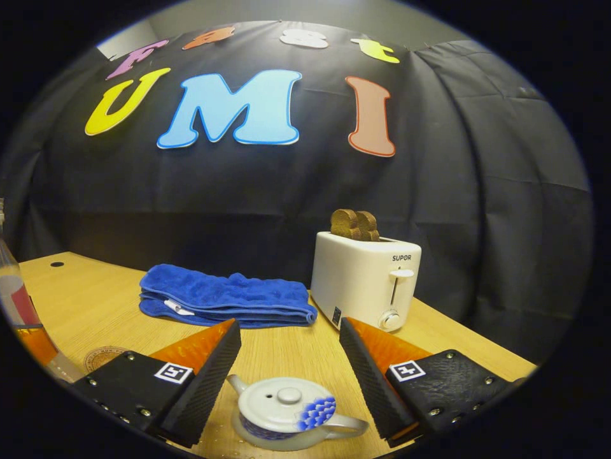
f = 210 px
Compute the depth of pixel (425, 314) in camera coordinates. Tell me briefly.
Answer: 0.319 meters from the camera.
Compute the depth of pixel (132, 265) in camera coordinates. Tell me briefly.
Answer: 0.372 meters from the camera.
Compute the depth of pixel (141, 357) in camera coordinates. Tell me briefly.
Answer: 0.053 meters from the camera.
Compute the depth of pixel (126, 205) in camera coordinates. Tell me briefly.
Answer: 0.349 meters from the camera.
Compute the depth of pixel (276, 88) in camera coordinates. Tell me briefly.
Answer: 0.390 meters from the camera.
